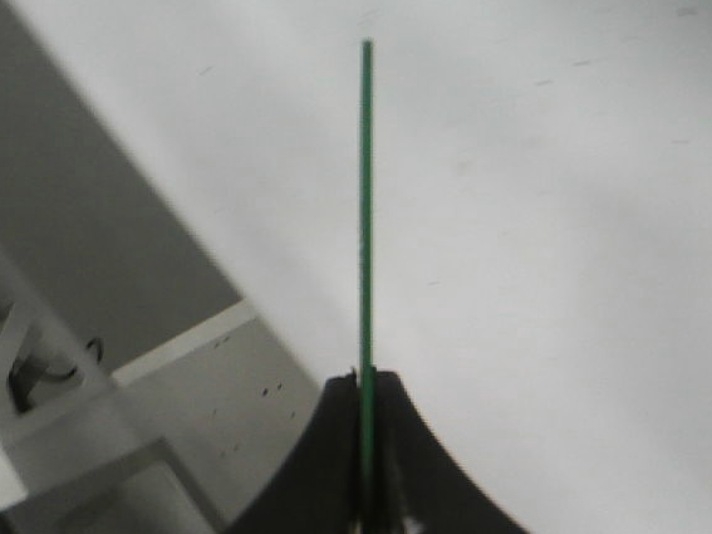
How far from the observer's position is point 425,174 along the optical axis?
257 millimetres

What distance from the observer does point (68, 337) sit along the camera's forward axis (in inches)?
20.41

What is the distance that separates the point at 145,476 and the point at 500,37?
42.8 centimetres

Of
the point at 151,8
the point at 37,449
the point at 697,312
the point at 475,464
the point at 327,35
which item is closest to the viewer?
the point at 697,312

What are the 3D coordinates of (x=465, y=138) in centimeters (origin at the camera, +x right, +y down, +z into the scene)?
(4.4, -5.2, 25.1)

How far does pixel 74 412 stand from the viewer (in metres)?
0.536

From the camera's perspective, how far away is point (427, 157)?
0.256 meters

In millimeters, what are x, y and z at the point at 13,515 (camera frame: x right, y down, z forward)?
(-187, 135, 342)

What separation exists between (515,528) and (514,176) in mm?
191

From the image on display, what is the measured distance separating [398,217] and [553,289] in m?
0.068

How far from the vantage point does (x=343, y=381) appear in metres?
0.109

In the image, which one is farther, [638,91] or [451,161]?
[451,161]

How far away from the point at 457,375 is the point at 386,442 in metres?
0.166

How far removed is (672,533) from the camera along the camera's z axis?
0.217 metres

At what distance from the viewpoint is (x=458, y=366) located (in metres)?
0.248

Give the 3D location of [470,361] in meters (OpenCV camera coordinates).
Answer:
(0.045, 0.037, 0.247)

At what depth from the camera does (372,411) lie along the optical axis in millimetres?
98

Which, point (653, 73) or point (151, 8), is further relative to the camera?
point (151, 8)

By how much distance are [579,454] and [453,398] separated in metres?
0.049

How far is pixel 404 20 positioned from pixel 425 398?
159 millimetres

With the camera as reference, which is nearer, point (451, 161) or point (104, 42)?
point (451, 161)

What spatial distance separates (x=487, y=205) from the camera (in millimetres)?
246

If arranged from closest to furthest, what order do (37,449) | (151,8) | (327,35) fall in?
(327,35)
(151,8)
(37,449)
